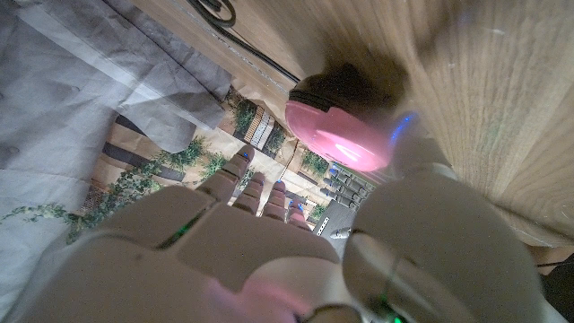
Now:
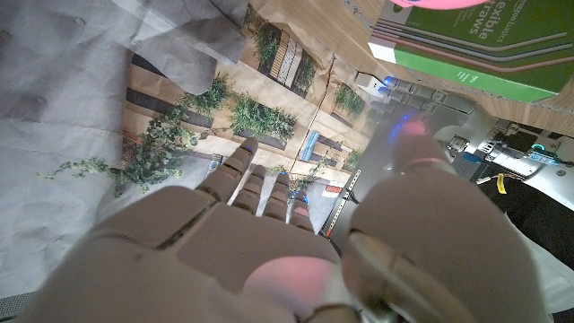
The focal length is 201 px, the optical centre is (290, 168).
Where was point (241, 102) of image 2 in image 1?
[214, 160]
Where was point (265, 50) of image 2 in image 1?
[241, 120]
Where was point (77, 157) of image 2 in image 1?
[35, 202]
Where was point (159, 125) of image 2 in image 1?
[130, 176]
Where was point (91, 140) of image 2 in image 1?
[55, 186]
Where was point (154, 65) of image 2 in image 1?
[137, 124]
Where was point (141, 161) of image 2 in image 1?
[104, 210]
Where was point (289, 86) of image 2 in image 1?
[260, 149]
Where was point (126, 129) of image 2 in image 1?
[96, 178]
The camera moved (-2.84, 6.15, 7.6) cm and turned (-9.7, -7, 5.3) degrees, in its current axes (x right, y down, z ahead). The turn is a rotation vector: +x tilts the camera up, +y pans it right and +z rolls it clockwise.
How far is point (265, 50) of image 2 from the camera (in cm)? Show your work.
In image 1: (241, 120)
Lens distortion: small, but non-square pixels can throw off triangulation
Estimated depth ≈ 56.1 cm
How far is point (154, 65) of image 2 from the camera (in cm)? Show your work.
In image 1: (137, 124)
Lens distortion: small, but non-square pixels can throw off triangulation
Estimated depth ≈ 46.4 cm
